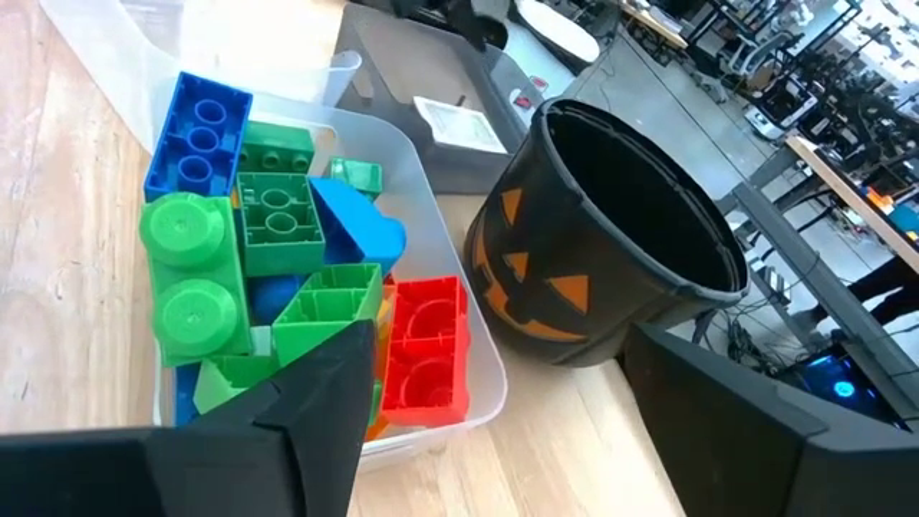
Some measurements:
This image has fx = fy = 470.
Prompt: Is the small green block near [187, 220] within 4.5 cm of the gripper's line of approach?
Response: No

Prompt: Is the red block near [425, 394] within 4.2 cm of the gripper's line of approach?
Response: No

Prompt: How far forward, along the gripper's axis, is the small green block near [187, 220] from the tips of the jaws?
Response: 6.5 cm

Prompt: Determine the axial distance between the fingertips and the red block near [425, 394].
Response: 5.9 cm

